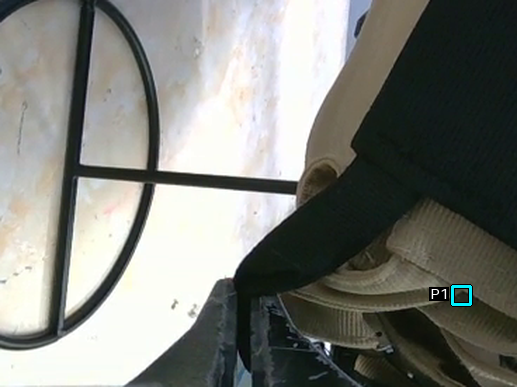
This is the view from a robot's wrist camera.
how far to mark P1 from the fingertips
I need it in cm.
It's 5.5 cm.
